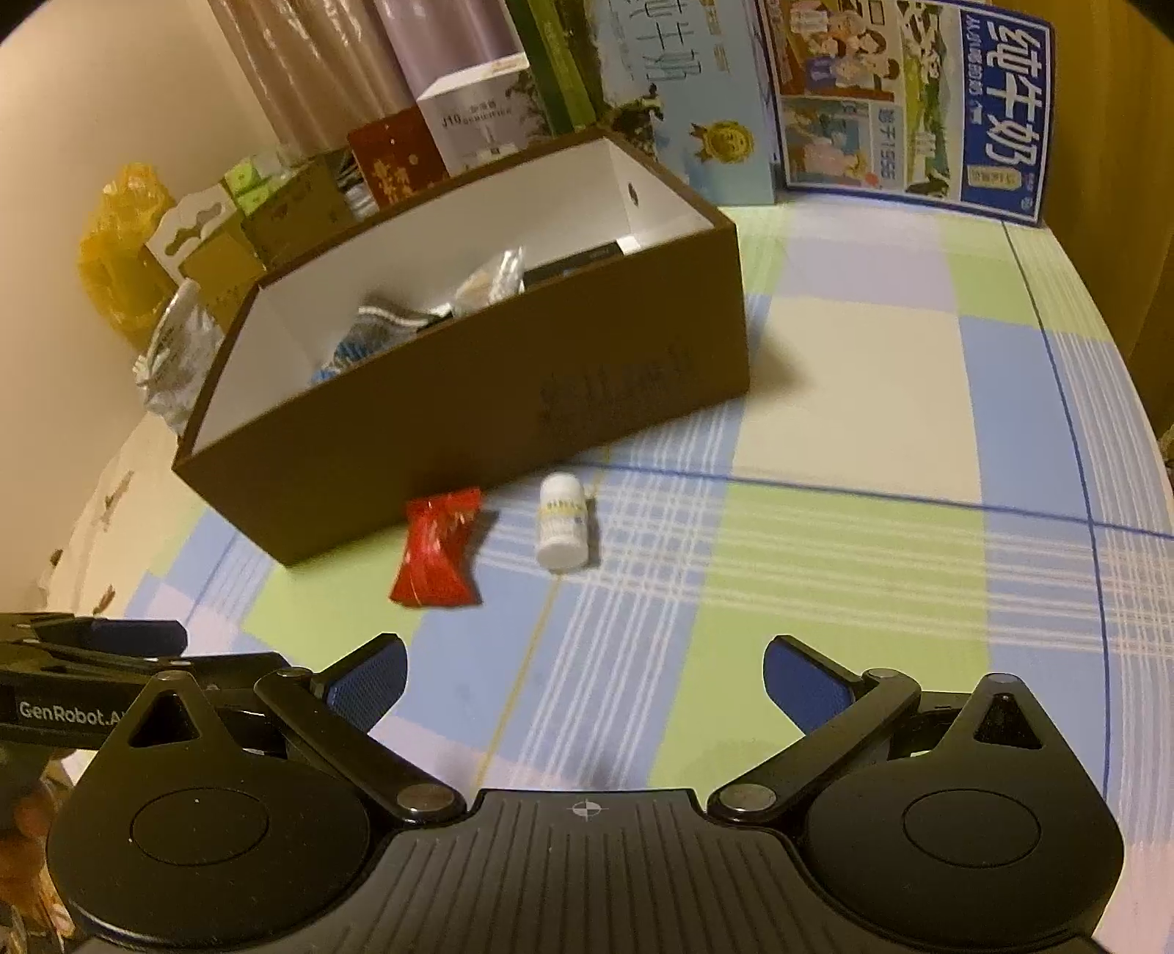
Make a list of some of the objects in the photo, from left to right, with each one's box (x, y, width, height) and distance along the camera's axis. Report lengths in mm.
- clear plastic packet: [134, 279, 90, 155]; 927 mm
- brown cardboard box: [174, 130, 575, 434]; 277 mm
- brown cardboard box: [179, 213, 86, 118]; 945 mm
- brown cardboard box: [243, 157, 111, 112]; 1079 mm
- clear plastic packet: [311, 298, 138, 86]; 441 mm
- red snack packet: [390, 488, 91, 120]; 288 mm
- white box: [418, 54, 132, 121]; 443 mm
- clear plastic packet: [451, 247, 74, 70]; 377 mm
- white bottle: [536, 473, 52, 100]; 274 mm
- blue milk carton box: [557, 0, 224, 205]; 370 mm

